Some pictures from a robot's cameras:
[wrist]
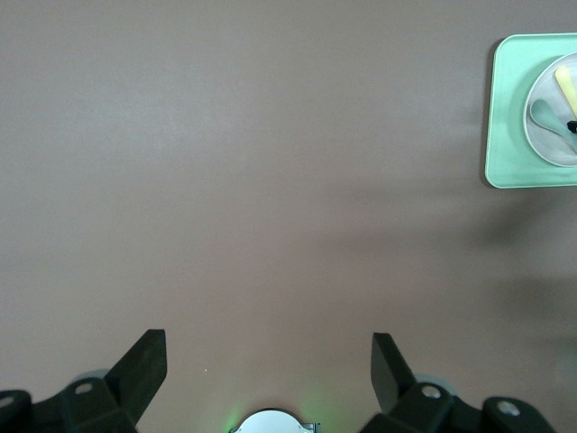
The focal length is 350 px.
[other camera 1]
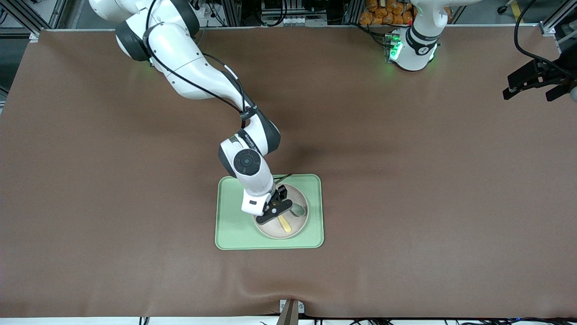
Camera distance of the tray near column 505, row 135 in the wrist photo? The tray near column 505, row 135 in the wrist photo sits about 0.64 m away.
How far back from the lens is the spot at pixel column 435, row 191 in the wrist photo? The camera is 0.66 m from the spot at pixel column 435, row 191 in the wrist photo.
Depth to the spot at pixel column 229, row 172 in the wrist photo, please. The camera is 0.63 m from the spot at pixel column 229, row 172 in the wrist photo.
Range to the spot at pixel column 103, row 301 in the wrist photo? 0.67 m from the camera.
